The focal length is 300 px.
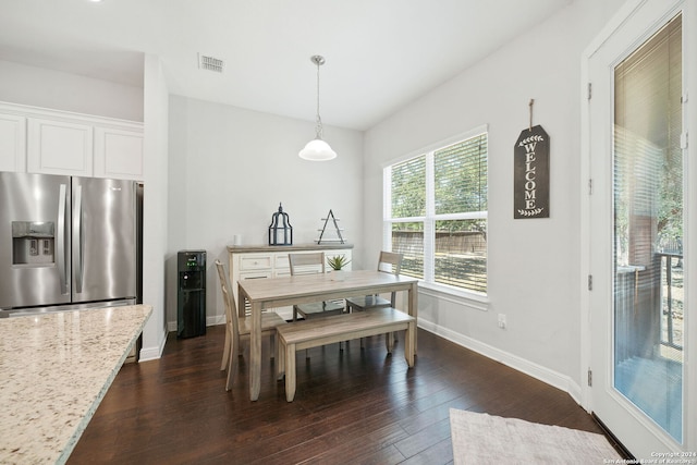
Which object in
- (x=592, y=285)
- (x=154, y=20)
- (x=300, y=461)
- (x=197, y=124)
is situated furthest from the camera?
(x=197, y=124)

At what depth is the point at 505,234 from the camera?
9.25 feet

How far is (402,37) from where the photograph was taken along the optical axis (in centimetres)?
267

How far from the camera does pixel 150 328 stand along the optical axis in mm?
2920

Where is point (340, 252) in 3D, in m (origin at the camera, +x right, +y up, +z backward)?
(-0.12, -0.30, -4.51)

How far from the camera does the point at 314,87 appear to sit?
142 inches

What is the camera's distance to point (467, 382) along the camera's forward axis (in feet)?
8.05

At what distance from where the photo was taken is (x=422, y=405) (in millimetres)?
2137

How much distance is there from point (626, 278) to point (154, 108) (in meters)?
4.04

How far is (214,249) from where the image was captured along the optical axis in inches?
160

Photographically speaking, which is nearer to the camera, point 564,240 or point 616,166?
point 616,166

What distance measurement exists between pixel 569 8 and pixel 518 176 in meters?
1.29

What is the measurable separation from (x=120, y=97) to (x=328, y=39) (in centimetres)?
267

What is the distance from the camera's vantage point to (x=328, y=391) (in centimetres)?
232

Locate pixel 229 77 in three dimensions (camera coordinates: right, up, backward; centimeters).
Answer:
(-136, 176, -339)

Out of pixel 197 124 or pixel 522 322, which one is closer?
pixel 522 322

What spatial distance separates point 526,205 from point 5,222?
14.6ft

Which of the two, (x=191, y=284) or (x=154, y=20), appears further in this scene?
(x=191, y=284)

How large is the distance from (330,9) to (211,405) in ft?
10.2

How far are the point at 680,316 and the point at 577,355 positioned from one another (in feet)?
3.30

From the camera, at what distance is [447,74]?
328cm

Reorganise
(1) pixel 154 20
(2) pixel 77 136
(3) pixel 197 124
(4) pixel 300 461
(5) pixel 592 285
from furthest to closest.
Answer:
(3) pixel 197 124 > (2) pixel 77 136 > (1) pixel 154 20 > (5) pixel 592 285 > (4) pixel 300 461

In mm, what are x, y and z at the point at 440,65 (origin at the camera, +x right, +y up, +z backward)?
(965, 1748, -3121)
